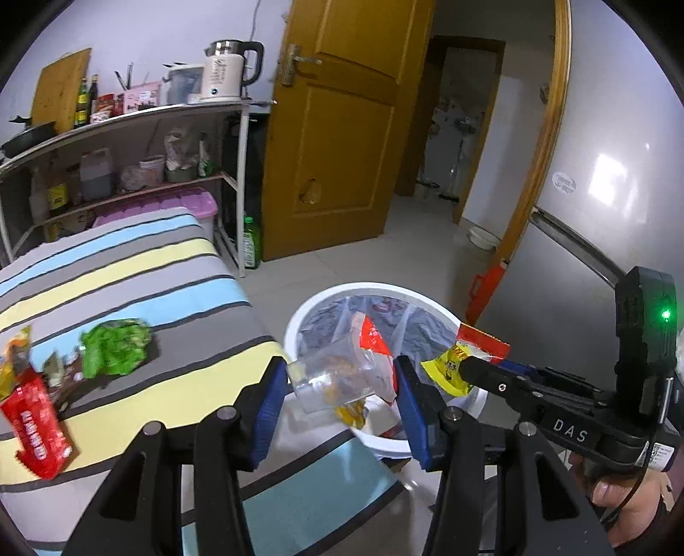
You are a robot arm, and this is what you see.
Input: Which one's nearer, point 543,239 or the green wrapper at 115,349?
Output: That's the green wrapper at 115,349.
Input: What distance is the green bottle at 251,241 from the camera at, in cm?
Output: Somewhere near 106.8 cm.
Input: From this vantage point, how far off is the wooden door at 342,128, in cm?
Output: Roughly 101.9 cm.
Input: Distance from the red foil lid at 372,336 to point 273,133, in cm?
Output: roughly 101.1 cm
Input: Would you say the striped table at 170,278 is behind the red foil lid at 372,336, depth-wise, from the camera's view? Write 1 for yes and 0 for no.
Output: 1
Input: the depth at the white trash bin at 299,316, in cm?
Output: About 30.3 cm.
